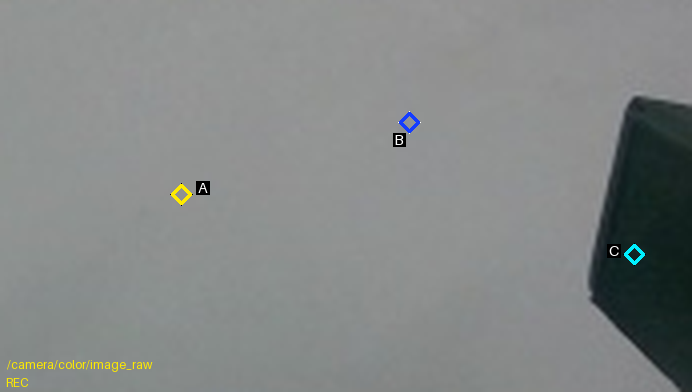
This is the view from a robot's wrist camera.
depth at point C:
0.099 meters
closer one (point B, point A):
point A
